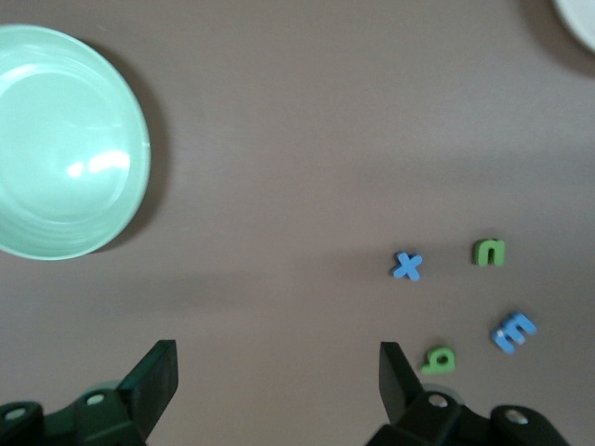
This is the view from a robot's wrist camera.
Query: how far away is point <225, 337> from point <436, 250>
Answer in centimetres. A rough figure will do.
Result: 22 centimeters
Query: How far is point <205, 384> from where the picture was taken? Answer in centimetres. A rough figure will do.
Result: 37 centimeters
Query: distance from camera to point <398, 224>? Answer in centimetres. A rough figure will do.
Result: 34 centimeters
